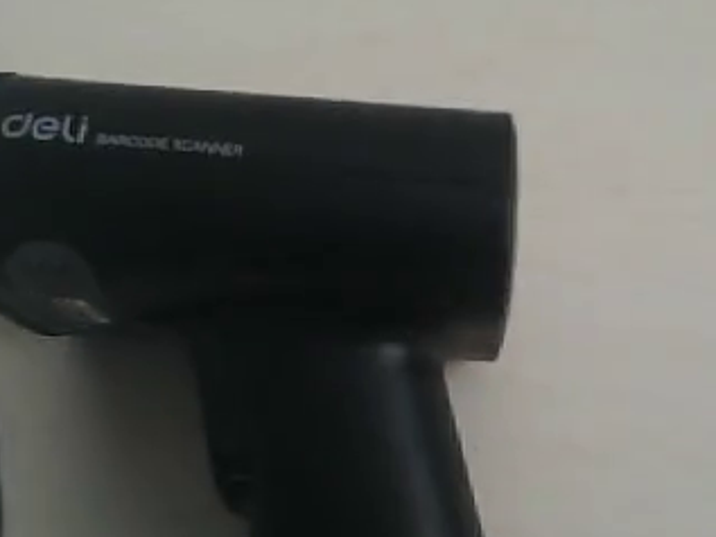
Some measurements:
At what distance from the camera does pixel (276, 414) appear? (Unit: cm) 19 cm
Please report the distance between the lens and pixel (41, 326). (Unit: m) 0.22 m
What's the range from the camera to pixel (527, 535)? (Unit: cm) 22 cm
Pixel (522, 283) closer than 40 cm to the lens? yes
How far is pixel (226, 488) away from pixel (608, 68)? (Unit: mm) 128 mm
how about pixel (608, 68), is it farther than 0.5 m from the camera no
